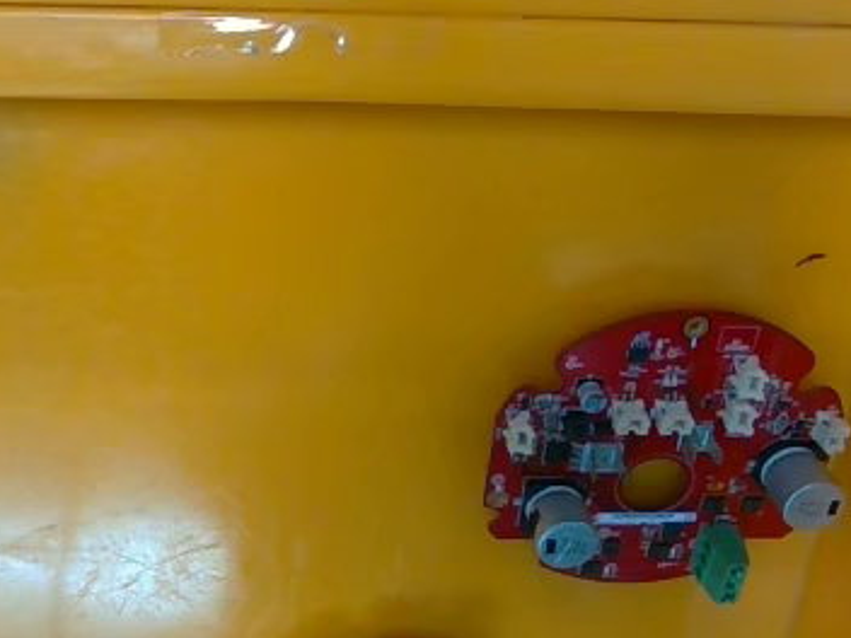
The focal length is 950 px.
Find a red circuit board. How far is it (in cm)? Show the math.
Position in the image: (576, 433)
Edges: (491, 445), (774, 445)
Size in the image = 774 − 491 = 283 px
Physical size ≈ 7.4 cm
Distance = focal length × physical size / size in the image = 950 × 7.4 / 283 = 24.8 cm
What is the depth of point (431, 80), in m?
0.162
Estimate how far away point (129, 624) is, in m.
0.275
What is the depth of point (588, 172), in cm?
23.1
